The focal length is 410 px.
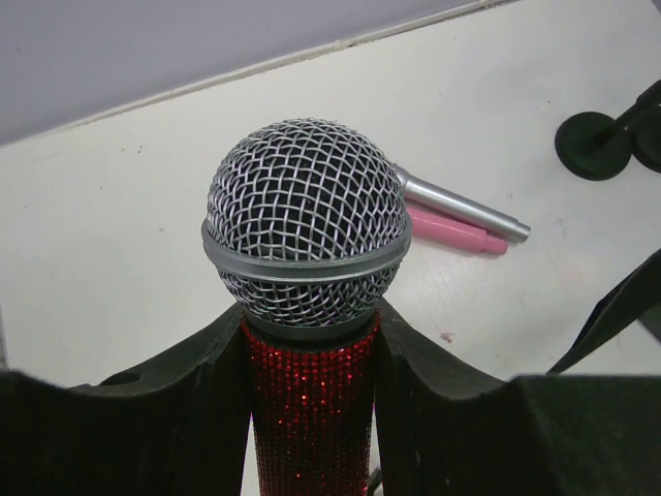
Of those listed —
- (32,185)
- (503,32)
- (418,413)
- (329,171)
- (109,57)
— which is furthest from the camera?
(503,32)

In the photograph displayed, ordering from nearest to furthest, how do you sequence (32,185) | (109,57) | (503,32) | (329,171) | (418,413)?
(418,413)
(329,171)
(109,57)
(32,185)
(503,32)

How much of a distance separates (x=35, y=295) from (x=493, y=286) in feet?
2.011

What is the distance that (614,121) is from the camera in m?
0.555

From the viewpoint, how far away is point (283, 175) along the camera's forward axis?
0.277ft

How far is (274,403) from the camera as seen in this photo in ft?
0.355

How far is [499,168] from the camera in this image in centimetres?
59.5

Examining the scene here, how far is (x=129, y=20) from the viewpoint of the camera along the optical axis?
0.496 m

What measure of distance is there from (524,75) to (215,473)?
72.4cm

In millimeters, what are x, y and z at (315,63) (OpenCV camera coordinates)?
(-28, -299, 637)

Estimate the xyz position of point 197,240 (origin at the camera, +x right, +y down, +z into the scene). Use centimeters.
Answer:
(-18.6, -1.8, 55.5)

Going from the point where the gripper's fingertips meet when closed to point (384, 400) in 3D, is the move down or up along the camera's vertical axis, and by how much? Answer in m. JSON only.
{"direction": "down", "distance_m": 0.019}

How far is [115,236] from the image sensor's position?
55.4cm

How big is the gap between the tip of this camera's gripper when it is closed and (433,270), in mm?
427

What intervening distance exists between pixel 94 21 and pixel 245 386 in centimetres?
55.1

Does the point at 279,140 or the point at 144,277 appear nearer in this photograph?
the point at 279,140

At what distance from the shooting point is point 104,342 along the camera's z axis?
0.517 metres

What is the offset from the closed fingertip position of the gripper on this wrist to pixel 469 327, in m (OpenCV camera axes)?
(0.186, 0.079, 0.384)

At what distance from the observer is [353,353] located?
10.4 cm

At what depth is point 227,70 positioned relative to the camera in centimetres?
62.8

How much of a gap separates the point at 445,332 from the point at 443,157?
10.02 inches

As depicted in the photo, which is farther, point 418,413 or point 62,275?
point 62,275

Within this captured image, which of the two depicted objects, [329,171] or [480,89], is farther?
[480,89]

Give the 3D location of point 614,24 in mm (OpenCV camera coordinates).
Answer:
(471, -384, 672)

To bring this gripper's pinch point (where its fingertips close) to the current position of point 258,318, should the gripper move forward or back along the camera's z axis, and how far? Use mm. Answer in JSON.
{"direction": "back", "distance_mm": 50}

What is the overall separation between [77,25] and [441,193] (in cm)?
49.5

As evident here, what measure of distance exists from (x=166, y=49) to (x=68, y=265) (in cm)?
32.5
